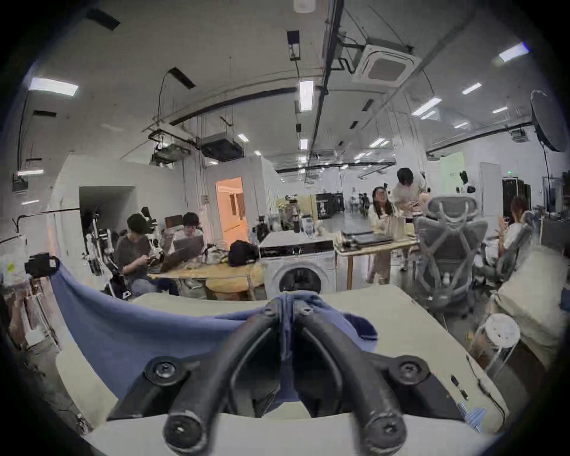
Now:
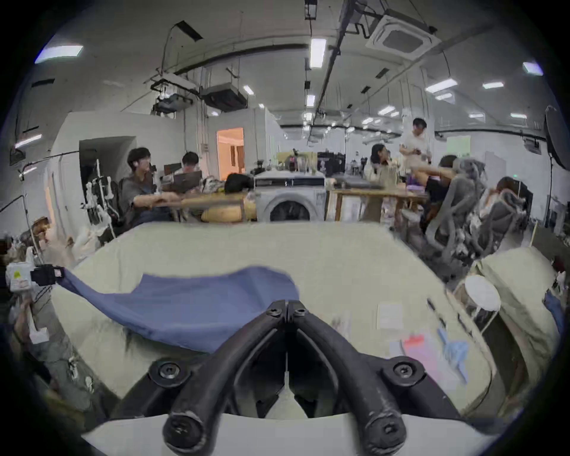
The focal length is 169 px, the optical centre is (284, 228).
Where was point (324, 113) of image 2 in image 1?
[318, 154]
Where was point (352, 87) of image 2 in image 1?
[341, 124]
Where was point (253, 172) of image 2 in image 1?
[257, 232]
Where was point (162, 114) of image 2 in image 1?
[161, 164]
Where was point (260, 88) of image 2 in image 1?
[254, 134]
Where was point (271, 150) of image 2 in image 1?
[270, 198]
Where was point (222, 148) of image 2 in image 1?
[222, 198]
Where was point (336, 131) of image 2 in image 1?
[331, 169]
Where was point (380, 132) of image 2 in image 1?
[373, 164]
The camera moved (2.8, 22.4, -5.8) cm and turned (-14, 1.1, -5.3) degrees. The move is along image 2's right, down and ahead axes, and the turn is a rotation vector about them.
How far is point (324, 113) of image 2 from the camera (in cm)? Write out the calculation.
In image 1: (318, 154)
Lens distortion: too large to triangulate
Depth by eye ≈ 686.8 cm
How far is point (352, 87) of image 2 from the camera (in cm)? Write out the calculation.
In image 1: (341, 124)
Lens distortion: too large to triangulate
Depth by eye ≈ 604.3 cm
